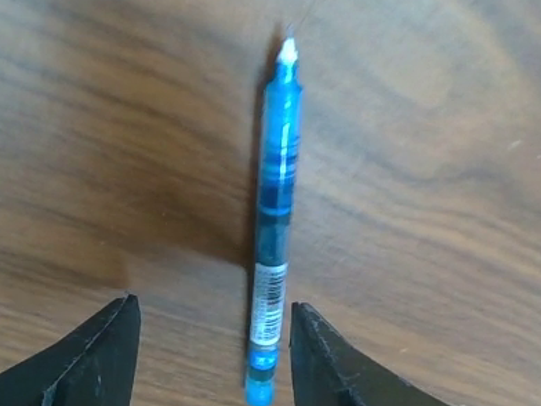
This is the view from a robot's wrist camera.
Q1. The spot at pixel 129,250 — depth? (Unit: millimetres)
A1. Maybe 151 mm.

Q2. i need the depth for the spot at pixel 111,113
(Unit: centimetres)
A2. Around 13.3 cm.

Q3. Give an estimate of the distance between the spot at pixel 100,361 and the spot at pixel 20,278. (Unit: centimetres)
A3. They're about 6.0 cm apart.

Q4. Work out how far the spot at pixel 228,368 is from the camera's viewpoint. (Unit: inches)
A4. Approximately 7.1 in.

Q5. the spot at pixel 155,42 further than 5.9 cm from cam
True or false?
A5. True.

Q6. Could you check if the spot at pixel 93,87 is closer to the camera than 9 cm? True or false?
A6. False.

